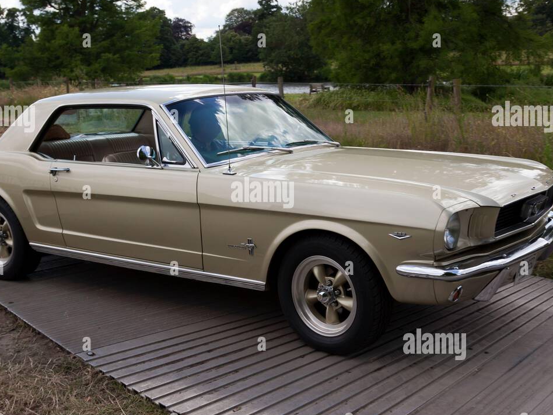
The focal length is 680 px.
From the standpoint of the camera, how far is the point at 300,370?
12.3 ft

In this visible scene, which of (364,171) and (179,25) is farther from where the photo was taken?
(179,25)

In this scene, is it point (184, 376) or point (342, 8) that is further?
point (342, 8)

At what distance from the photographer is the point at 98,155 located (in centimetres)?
559

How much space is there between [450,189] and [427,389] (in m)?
1.07

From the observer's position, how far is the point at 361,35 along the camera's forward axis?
104 feet

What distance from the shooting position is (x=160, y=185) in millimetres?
4399

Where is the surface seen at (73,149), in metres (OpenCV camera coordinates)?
(-1.66, -0.47, 5.51)

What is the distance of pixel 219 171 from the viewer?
4.24m

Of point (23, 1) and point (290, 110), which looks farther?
point (23, 1)

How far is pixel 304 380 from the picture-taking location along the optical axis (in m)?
3.63

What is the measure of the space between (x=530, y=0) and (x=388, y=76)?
710cm

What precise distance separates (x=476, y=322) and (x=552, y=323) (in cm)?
50

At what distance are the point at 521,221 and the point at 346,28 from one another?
28818mm

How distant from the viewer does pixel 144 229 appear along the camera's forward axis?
178 inches

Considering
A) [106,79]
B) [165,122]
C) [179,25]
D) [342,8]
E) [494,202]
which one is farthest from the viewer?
[106,79]

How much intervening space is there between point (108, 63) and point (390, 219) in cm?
3972

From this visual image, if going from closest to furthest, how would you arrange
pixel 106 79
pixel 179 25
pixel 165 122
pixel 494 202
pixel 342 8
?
pixel 494 202 → pixel 165 122 → pixel 179 25 → pixel 342 8 → pixel 106 79

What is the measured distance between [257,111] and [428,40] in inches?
1013

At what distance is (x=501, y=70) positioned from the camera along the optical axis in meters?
31.7

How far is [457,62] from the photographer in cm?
2927

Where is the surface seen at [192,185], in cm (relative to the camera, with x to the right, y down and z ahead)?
(-53, -14, 425)

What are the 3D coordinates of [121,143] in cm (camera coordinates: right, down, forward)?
(-131, -54, 570)
